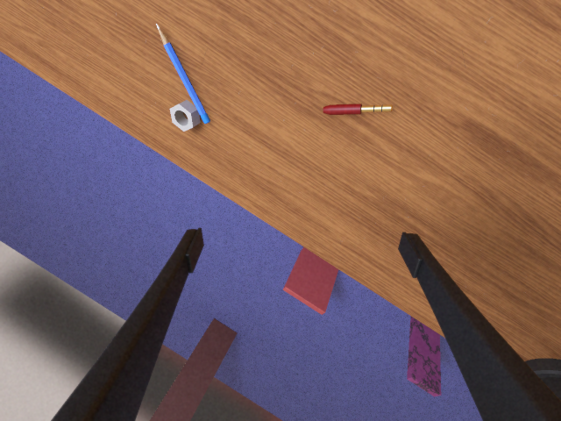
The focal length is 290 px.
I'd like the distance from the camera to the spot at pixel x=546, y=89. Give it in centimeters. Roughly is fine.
24 cm
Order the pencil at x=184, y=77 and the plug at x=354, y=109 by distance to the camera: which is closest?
the plug
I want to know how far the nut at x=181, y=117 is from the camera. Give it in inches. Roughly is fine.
15 in
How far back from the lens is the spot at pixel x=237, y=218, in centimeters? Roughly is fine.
189 cm
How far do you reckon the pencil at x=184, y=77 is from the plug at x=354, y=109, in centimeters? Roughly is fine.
21 cm
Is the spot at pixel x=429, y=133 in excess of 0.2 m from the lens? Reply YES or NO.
YES
